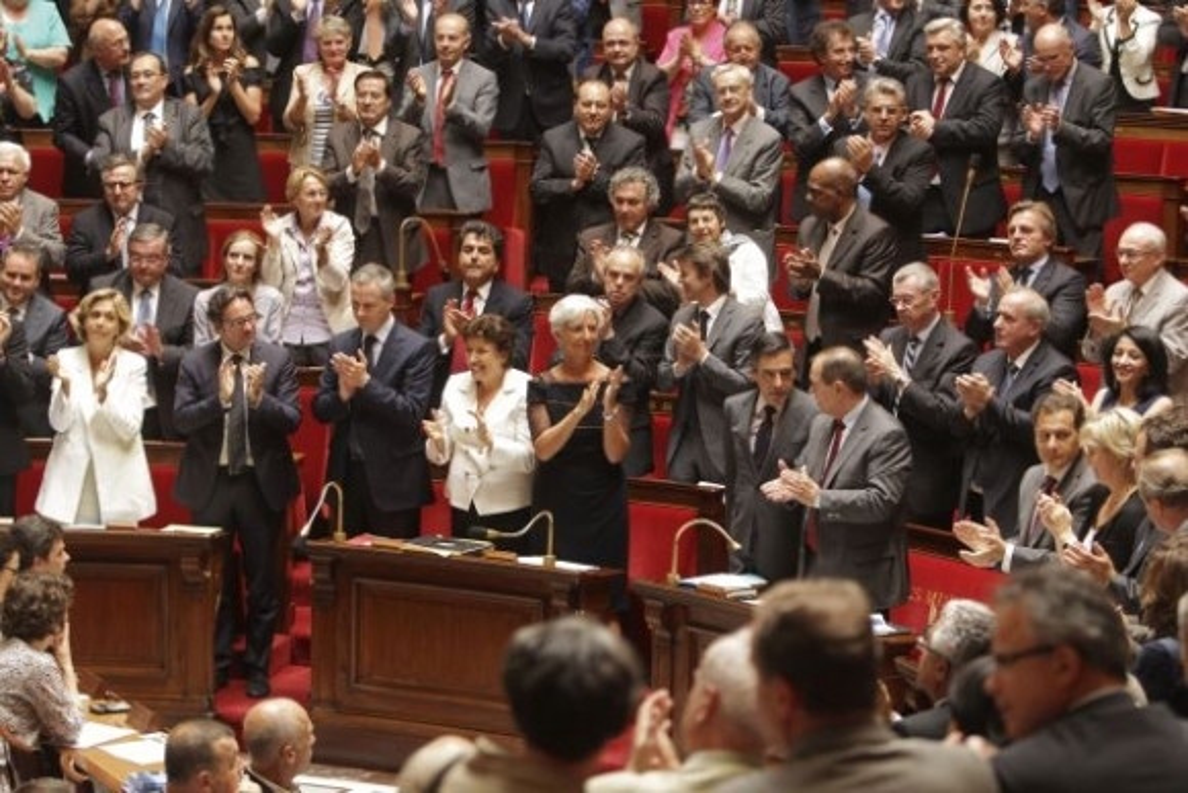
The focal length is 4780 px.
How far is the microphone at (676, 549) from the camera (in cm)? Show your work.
Edge pixels: (667, 580), (737, 541)
Real size across the view ~ 22.6 cm
Size in pixels = sqrt((737 - 667)**2 + (580 - 541)**2) = 80 px
Depth = focal length * real size / size in pixels = 4780 * 22.6 / 80 = 1350.3 cm
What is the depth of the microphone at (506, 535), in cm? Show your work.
Edge pixels: (470, 531), (554, 531)
Real size across the view ~ 24.6 cm
Size in pixels = 554 - 470 = 84 px
Depth = focal length * real size / size in pixels = 4780 * 24.6 / 84 = 1399.9 cm
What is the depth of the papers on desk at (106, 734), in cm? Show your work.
Edge pixels: (75, 747), (137, 732)
Real size across the view ~ 15.6 cm
Size in pixels = sqrt((137 - 75)**2 + (747 - 732)**2) = 64 px
Depth = focal length * real size / size in pixels = 4780 * 15.6 / 64 = 1165.1 cm
